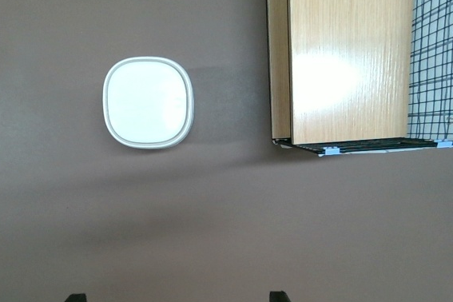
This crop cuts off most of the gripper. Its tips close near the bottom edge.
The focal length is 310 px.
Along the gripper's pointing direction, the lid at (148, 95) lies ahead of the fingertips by 30.9 cm.
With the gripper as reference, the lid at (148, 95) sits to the left.
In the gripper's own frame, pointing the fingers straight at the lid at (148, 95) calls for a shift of 6.8 cm left and 14.2 cm up.
